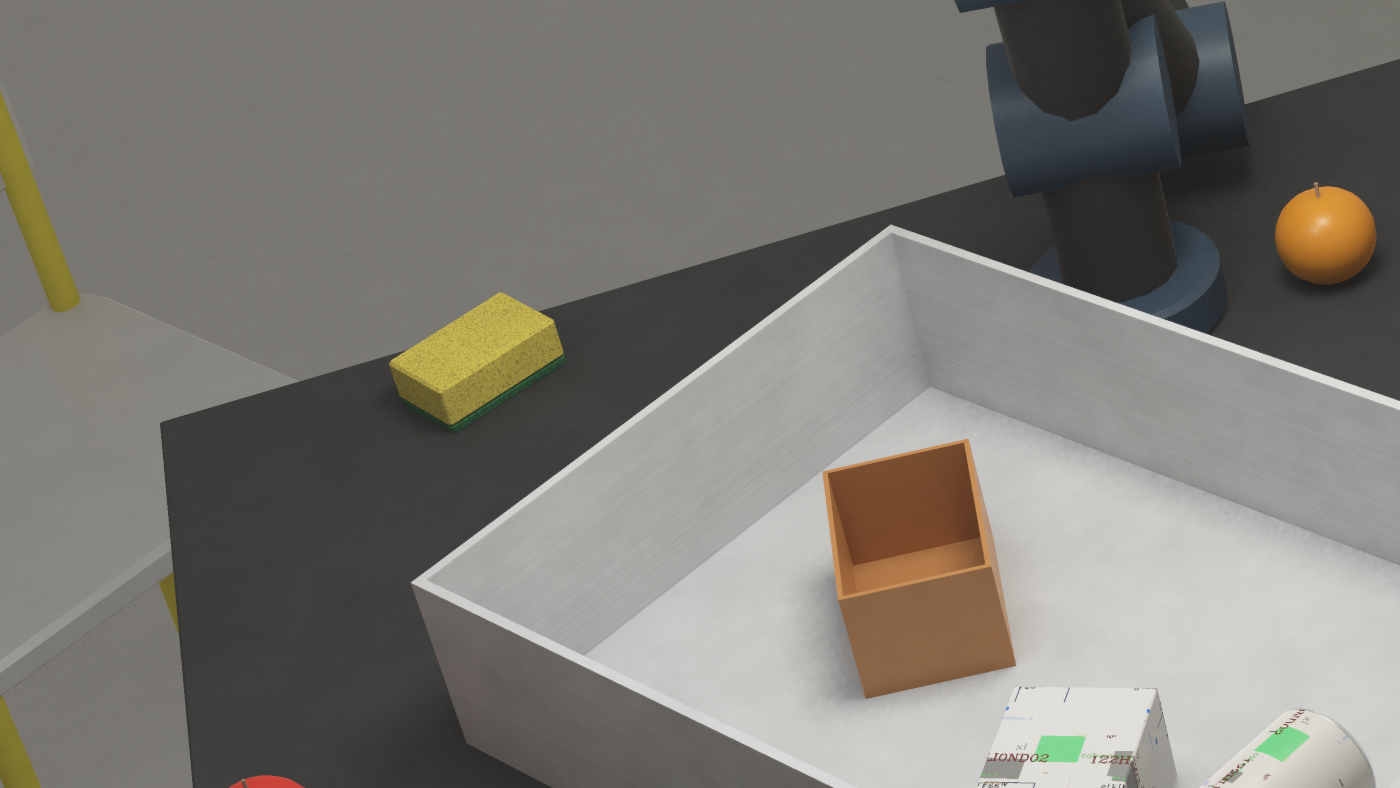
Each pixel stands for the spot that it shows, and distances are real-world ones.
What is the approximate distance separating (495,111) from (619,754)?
103.82 inches

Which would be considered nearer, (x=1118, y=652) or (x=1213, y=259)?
(x=1118, y=652)

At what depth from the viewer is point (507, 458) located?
106.24 inches

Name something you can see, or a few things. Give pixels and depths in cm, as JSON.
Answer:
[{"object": "sponge", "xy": [477, 362], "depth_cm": 273.4}]

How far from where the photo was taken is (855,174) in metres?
4.593

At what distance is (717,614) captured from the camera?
8.213 ft

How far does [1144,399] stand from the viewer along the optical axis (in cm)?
248.1

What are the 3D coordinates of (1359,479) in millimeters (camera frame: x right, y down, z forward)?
(370, 48, 2370)

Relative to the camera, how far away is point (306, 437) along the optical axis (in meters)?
2.776

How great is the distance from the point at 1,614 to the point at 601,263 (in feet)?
4.111

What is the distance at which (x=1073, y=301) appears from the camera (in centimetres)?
248.0

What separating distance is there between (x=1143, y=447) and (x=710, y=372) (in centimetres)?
26.1

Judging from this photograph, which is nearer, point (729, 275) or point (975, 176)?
point (729, 275)

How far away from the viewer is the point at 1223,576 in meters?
2.417

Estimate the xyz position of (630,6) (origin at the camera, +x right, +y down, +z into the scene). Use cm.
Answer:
(-8.3, -46.2, 503.0)

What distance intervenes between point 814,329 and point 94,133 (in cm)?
267.0

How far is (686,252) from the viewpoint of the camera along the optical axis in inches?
178.90

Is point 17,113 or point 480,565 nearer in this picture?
point 480,565
